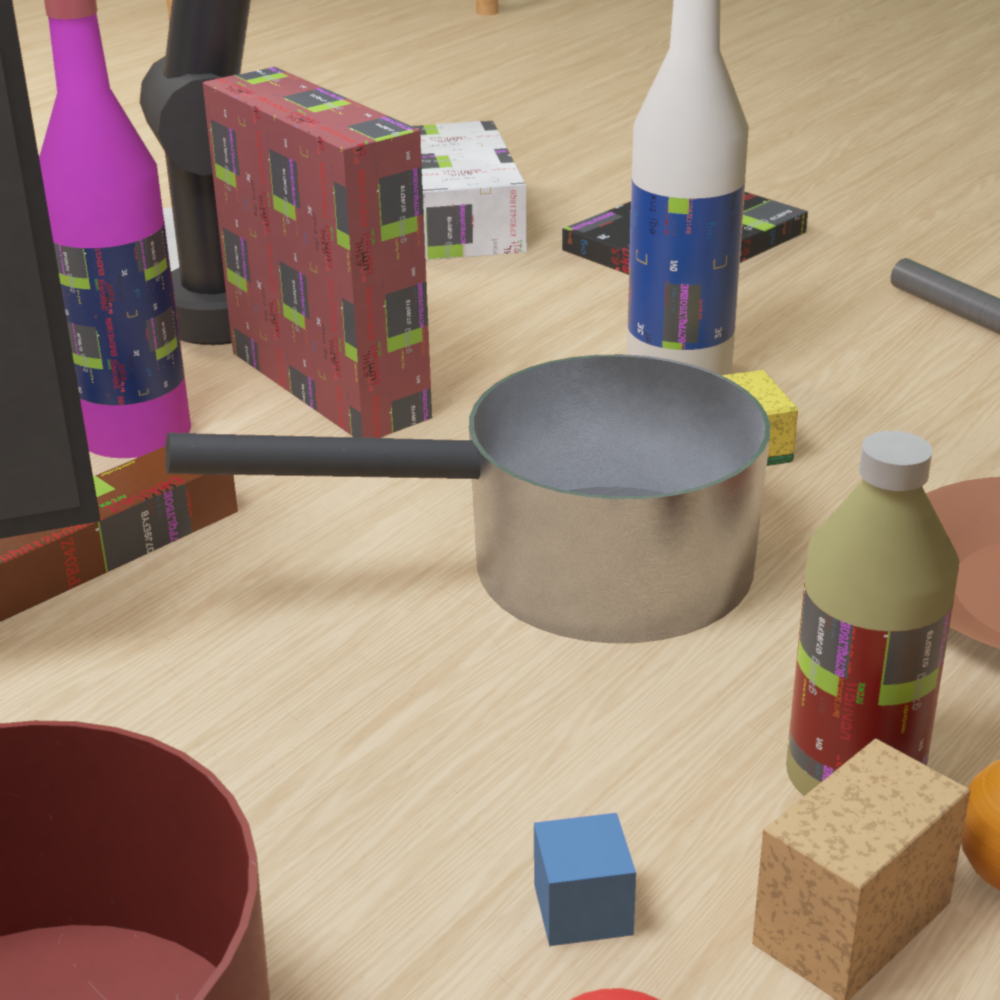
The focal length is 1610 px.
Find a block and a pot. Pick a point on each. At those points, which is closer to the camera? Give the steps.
Block: at (584, 879), depth ≈ 68.4 cm
Pot: at (579, 447), depth ≈ 100.8 cm
Comparison: 68.4 < 100.8
Closer to the camera: block
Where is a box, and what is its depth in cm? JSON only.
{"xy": [470, 192], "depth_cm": 132.5}
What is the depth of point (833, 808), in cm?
67.4
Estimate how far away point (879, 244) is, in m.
1.366
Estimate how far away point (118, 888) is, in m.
0.696
